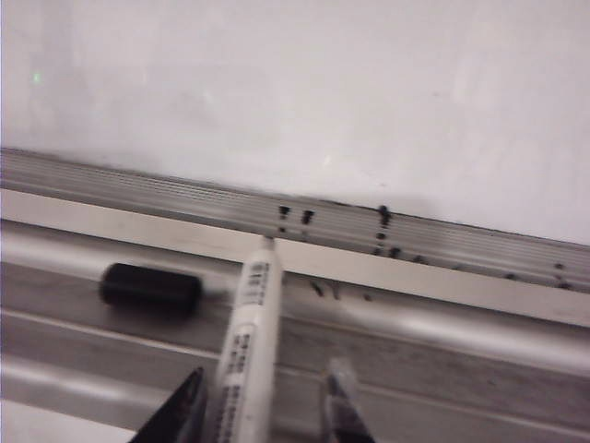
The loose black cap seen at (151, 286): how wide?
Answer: Roughly 0.014 m
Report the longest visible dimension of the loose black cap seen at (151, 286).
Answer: Roughly 0.036 m
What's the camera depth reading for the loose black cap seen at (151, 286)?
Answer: Roughly 0.150 m
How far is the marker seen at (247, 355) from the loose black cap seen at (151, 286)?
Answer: Roughly 0.066 m
